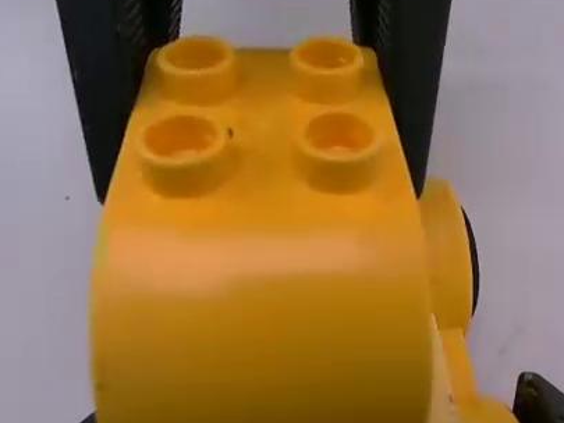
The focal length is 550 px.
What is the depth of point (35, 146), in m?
0.156
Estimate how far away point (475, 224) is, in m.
0.139
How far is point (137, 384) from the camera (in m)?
0.052
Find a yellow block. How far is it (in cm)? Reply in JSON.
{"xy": [262, 298], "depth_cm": 5.3}
